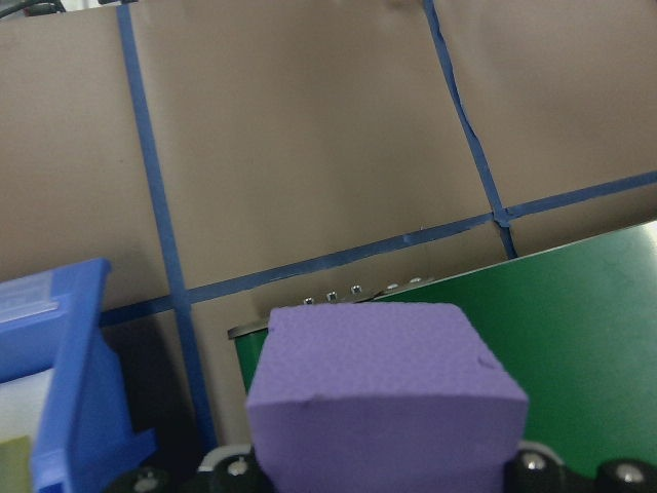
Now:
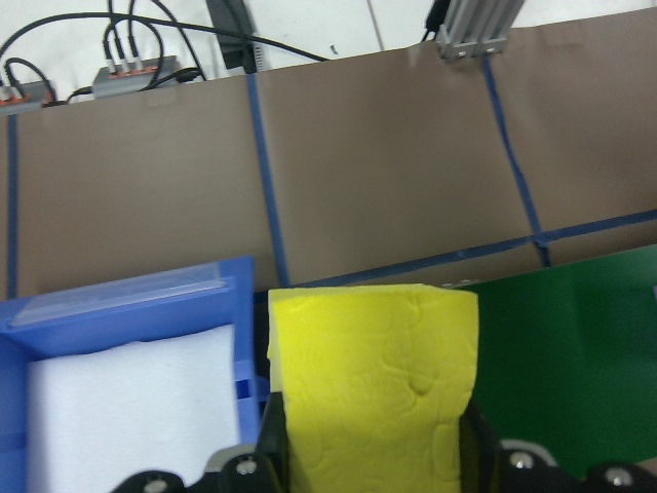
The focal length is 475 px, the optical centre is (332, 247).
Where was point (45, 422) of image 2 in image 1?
out of view
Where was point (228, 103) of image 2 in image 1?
[90, 44]
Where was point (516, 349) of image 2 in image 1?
hidden
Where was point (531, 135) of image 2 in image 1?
[485, 88]
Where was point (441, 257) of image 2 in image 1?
[382, 244]
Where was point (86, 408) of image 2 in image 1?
out of view
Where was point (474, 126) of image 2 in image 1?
[418, 77]
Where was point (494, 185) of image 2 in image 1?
[444, 151]
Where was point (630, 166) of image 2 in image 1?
[600, 126]
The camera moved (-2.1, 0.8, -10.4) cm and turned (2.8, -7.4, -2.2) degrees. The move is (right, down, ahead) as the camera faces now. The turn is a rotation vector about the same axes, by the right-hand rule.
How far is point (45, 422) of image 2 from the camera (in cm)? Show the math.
In image 1: out of view, so can't triangulate
Depth ≈ 36.1 cm
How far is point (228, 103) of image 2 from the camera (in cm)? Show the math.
In image 1: (90, 44)
Lens distortion: small
Without the rotation = (90, 44) rotated by (-2.8, 7.4, 2.2) degrees = (173, 73)
Shift in x = 173 - 228 = -55 px
Pixels from centre = 173 - 332 = -159 px
Depth = (focal length · move right - pixels from centre · move ahead) / shift = (475 · (-2.1) - (-159) · (-10.4)) / (-55) = (-997.5 - 1653.6) / (-55) = -2651.1 / (-55) = 48.2 cm
